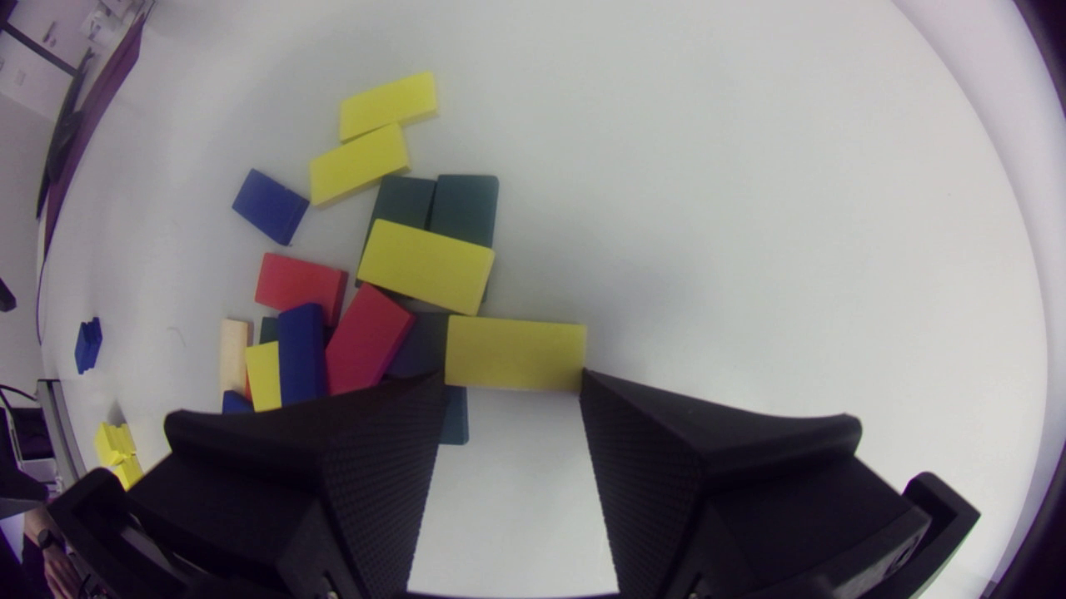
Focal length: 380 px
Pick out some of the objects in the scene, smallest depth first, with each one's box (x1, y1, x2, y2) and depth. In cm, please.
- blue block: [440, 386, 469, 445]; 11.4 cm
- blue block: [277, 303, 327, 406]; 11.5 cm
- red block: [326, 283, 414, 395]; 11.5 cm
- blue block: [386, 312, 449, 378]; 11.7 cm
- blue block: [222, 390, 254, 413]; 11.7 cm
- dark green block: [428, 175, 499, 247]; 12.2 cm
- dark green block: [367, 176, 436, 237]; 12.5 cm
- dark green block: [259, 317, 278, 344]; 12.5 cm
- red block: [255, 253, 347, 327]; 12.7 cm
- blue block: [232, 169, 309, 245]; 13.2 cm

